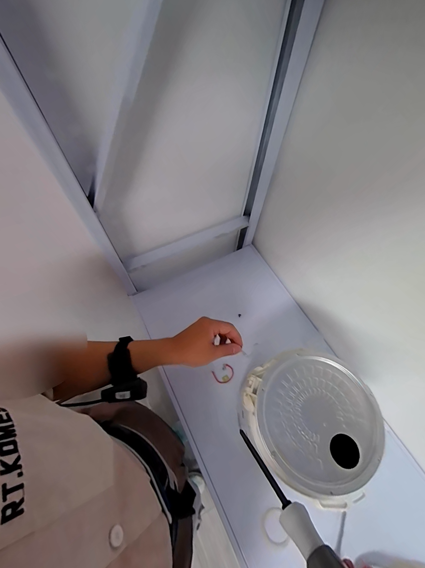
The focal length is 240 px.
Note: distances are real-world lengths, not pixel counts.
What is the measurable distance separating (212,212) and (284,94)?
0.27 m

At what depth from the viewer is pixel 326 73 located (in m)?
0.38

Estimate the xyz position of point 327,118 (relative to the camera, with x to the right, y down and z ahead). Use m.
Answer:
(0.211, -0.303, 0.434)

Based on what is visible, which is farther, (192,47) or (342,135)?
(342,135)

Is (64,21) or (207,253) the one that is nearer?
(64,21)

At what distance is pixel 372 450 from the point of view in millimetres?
344

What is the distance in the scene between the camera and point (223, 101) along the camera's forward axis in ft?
1.26

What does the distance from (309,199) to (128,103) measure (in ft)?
1.39

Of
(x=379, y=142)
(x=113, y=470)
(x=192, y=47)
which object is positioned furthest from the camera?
(x=379, y=142)

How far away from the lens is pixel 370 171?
463 mm

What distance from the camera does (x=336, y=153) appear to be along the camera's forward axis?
476 mm

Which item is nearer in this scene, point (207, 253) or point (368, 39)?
point (368, 39)

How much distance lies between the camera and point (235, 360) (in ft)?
1.93

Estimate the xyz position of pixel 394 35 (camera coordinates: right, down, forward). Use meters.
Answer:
(0.261, -0.356, 0.340)

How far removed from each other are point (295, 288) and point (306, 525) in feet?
1.80

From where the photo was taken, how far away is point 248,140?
46.8 cm

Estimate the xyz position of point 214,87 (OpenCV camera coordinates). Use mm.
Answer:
(3, -298, 362)

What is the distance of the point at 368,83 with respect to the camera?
388 mm

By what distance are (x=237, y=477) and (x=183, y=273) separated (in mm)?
503

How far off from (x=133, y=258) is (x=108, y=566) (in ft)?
1.66

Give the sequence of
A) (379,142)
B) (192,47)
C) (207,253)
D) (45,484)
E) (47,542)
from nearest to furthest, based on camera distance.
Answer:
(47,542) < (45,484) < (192,47) < (379,142) < (207,253)

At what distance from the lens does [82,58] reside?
0.948 feet

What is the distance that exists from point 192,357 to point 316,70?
51.4 cm
